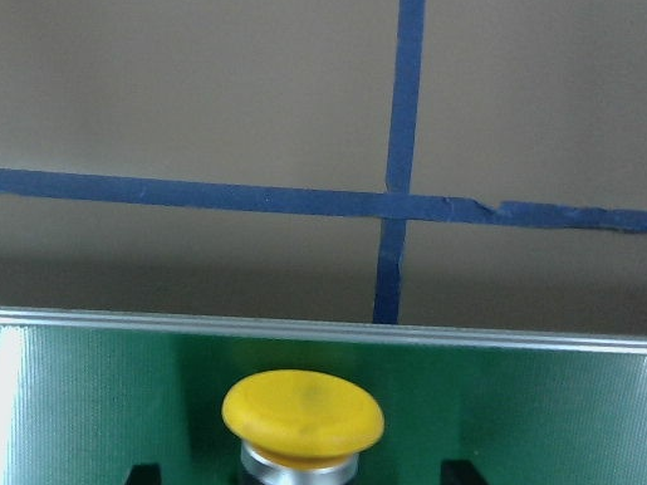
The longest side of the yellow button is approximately 4.1 cm.
